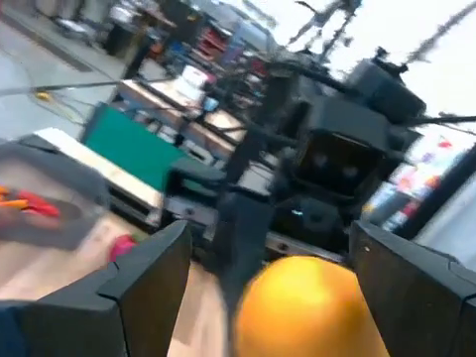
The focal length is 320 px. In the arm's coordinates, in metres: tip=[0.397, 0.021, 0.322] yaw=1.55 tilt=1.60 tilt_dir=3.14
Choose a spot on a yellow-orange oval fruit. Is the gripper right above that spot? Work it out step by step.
Yellow-orange oval fruit: at (303, 315)
Where the gripper would land: (252, 266)
Gap right in the image ≈ 0.013 m
Gap up in the image ≈ -0.022 m
Image right, in the arm's axes = (cos(yaw), sin(yaw)) = (cos(1.55), sin(1.55)) = (0.021, 1.000)
Image up, in the arm's axes = (-sin(yaw), cos(yaw)) = (-1.000, 0.021)
Move = gap right * image right + gap up * image up = 0.013 * (0.021, 1.000) + (-0.022) * (-1.000, 0.021) = (0.022, 0.013) m
New position = tip + move = (0.397, 0.021) + (0.022, 0.013) = (0.419, 0.034) m
Distance to move = sqrt(0.022^2 + 0.013^2) = 0.026 m
Lined up (within 0.02 m)? 0.026 >= 0.02, so no
